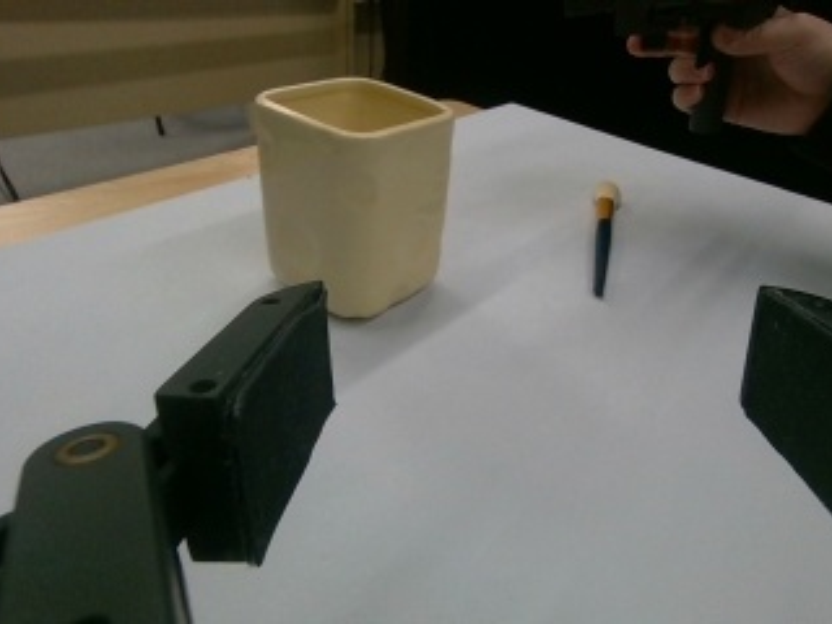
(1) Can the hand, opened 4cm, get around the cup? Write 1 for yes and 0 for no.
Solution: 0
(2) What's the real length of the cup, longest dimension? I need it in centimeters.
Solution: close to 14.0cm
